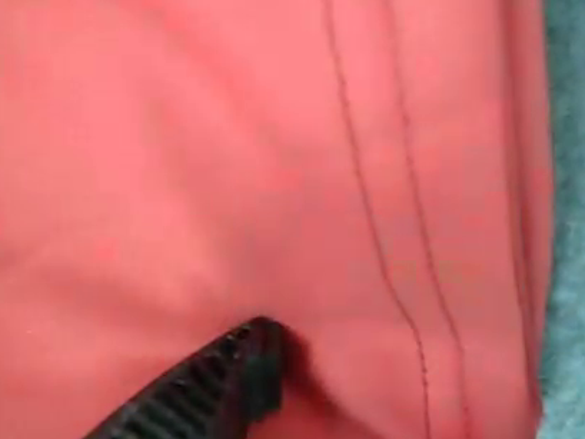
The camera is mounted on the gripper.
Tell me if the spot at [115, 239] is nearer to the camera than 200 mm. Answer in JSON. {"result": true}
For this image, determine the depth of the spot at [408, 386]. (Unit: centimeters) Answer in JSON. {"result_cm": 11.8}
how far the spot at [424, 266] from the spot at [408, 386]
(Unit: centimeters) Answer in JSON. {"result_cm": 2.6}
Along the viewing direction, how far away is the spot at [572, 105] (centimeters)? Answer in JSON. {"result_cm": 9.7}
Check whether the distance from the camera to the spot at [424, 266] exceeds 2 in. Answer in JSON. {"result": true}
